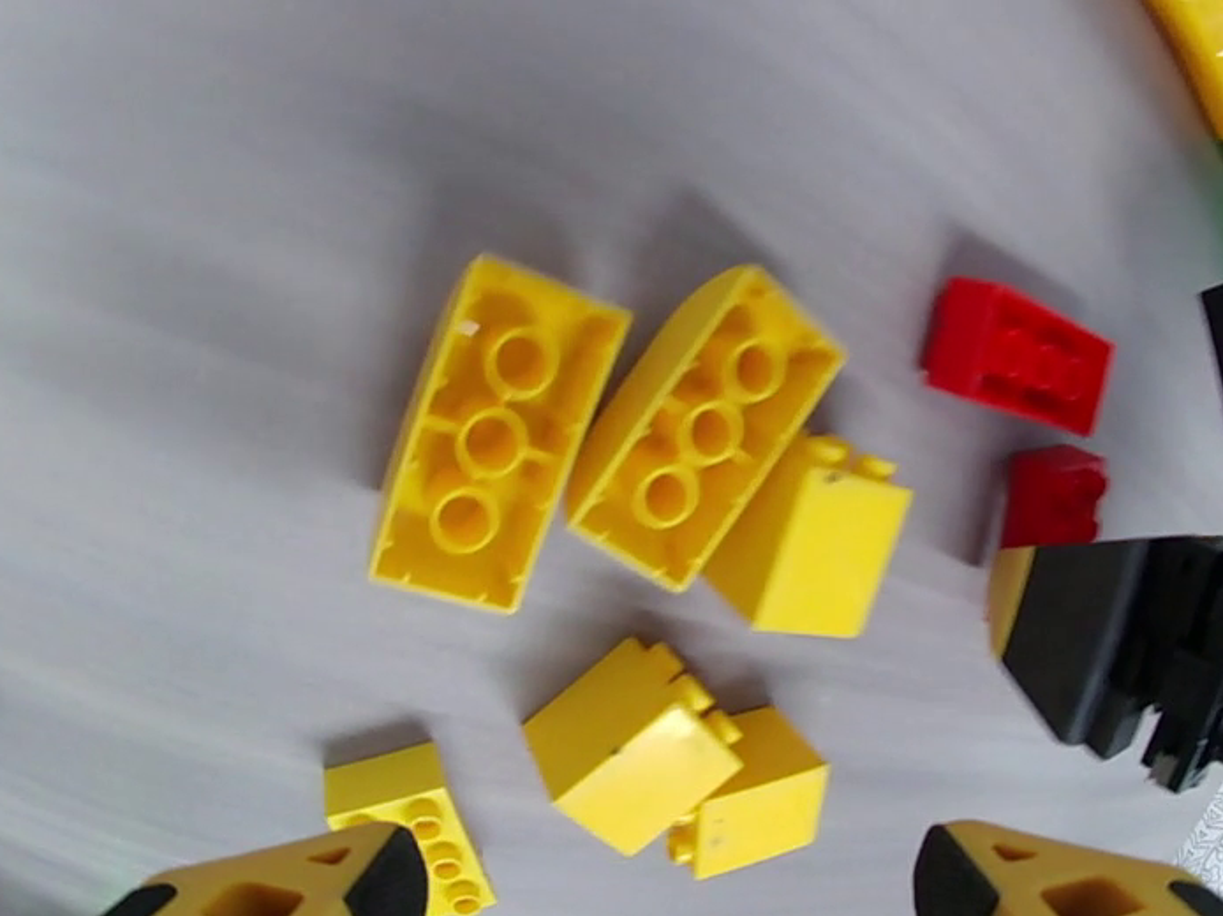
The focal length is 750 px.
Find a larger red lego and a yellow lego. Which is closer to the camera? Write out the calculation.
Larger red lego: pixel (1003, 351), depth ≈ 17.7 cm
Yellow lego: pixel (739, 365), depth ≈ 15.5 cm
Comparison: 15.5 < 17.7
Answer: yellow lego
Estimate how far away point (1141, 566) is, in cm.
15.7
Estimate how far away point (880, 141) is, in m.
0.167
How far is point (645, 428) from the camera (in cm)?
15.4
